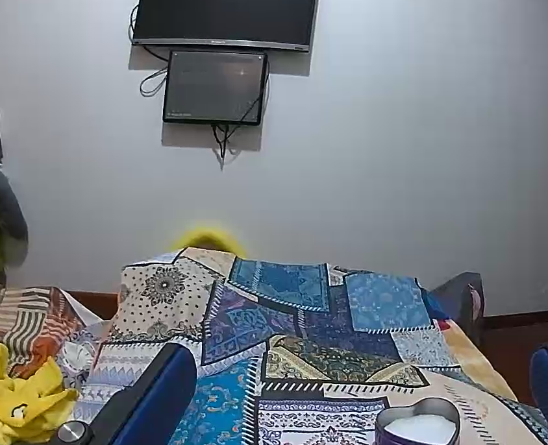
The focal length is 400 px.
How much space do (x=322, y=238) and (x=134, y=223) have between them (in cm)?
81.7

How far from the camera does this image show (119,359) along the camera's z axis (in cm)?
67.7

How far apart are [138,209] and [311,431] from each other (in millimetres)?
1383

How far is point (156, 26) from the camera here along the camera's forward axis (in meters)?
1.414

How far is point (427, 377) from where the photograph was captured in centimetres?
53.8

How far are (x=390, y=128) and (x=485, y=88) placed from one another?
527mm

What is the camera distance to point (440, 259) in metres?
1.764

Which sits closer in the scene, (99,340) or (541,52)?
(99,340)

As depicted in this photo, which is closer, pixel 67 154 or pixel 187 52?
pixel 187 52

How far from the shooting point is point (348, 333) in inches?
33.68

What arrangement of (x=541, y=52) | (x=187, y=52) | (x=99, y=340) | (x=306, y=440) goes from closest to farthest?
(x=306, y=440) < (x=99, y=340) < (x=187, y=52) < (x=541, y=52)

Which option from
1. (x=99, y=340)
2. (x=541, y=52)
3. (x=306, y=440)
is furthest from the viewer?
(x=541, y=52)

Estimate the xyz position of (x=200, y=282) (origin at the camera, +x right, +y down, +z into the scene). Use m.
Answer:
(-0.156, 0.123, 0.824)

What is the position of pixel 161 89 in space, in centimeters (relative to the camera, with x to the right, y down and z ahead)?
(-48.1, -53.8, 153.8)

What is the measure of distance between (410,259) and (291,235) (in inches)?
22.15

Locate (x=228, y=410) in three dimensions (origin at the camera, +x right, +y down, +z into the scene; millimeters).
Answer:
(-65, 227, 450)

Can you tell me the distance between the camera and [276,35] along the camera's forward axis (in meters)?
1.451

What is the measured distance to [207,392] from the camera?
1.578 ft

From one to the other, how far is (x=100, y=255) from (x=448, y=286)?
155.6 centimetres

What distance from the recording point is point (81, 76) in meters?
1.498

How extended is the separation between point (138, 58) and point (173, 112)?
12.21 inches

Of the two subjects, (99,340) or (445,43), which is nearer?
(99,340)

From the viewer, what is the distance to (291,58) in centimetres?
153.9
